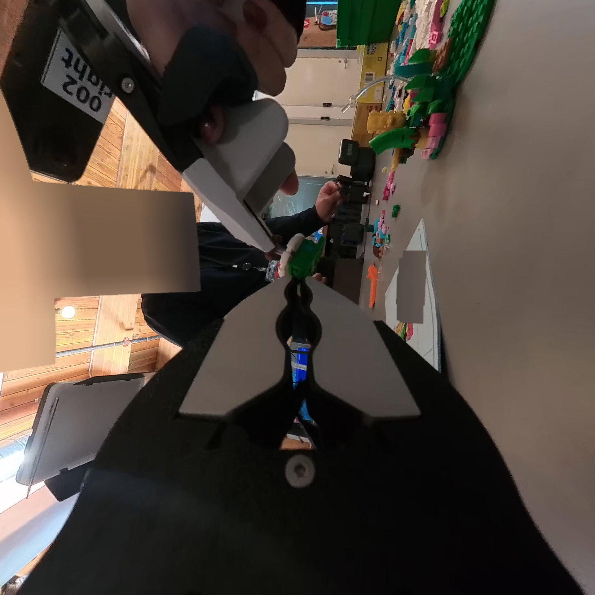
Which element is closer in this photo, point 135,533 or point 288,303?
point 135,533

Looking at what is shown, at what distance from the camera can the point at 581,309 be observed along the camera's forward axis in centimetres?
8.1

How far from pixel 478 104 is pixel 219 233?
697mm

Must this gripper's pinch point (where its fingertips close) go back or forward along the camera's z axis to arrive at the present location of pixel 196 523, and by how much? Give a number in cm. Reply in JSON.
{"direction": "back", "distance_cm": 10.1}

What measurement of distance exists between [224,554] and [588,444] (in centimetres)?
10.4

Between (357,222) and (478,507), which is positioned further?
(357,222)

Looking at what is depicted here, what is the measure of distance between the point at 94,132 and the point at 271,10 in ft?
0.439

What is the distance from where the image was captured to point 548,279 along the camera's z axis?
0.095 m

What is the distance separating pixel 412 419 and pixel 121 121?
13.864 ft

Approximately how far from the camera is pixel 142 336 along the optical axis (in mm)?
3787

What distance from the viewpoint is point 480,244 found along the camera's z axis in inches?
5.52

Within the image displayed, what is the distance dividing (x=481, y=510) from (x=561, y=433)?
67mm

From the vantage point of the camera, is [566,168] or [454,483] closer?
[454,483]

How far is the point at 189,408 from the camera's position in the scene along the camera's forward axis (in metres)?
0.065

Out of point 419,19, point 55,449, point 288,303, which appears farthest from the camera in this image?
point 55,449

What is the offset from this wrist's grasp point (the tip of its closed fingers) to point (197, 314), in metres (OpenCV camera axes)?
(-0.274, 0.057, 0.543)

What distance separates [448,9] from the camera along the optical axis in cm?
23.7

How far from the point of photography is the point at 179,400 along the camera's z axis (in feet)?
0.219

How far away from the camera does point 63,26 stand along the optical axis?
0.385ft

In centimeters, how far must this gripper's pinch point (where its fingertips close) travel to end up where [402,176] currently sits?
27.4

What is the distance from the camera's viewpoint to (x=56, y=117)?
14.7 cm

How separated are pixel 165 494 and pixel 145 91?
0.485 feet

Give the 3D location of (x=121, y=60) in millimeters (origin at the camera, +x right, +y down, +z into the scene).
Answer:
(-75, -100, 106)

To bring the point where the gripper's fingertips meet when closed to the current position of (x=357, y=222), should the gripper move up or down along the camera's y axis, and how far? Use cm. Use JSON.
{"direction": "up", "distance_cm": 20.9}

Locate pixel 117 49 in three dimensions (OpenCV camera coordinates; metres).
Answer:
(-0.076, -0.105, 0.106)

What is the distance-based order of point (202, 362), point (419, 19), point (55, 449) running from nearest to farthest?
point (202, 362)
point (419, 19)
point (55, 449)

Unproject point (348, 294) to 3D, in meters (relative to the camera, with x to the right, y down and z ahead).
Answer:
(0.145, -0.007, 0.711)
